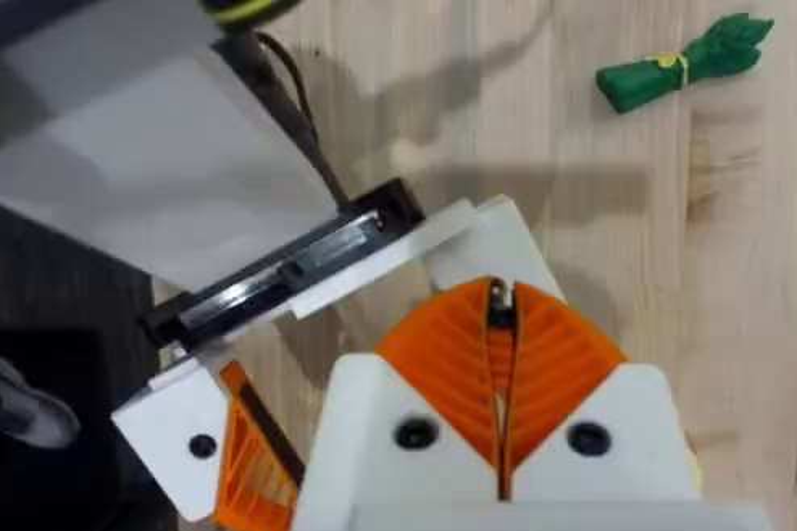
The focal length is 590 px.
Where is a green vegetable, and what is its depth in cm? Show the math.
Location: (720, 55)
Edge pixels: (600, 89), (767, 32)
Size in the image = √((767 - 600)² + (89 - 32)²) = 176 px
Physical size ≈ 10.1 cm
Distance from the camera = focal length · physical size / size in the image = 590 · 10.1 / 176 = 33.9 cm
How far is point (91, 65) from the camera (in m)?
0.114
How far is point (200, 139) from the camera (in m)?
0.145
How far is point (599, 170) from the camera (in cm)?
38.9
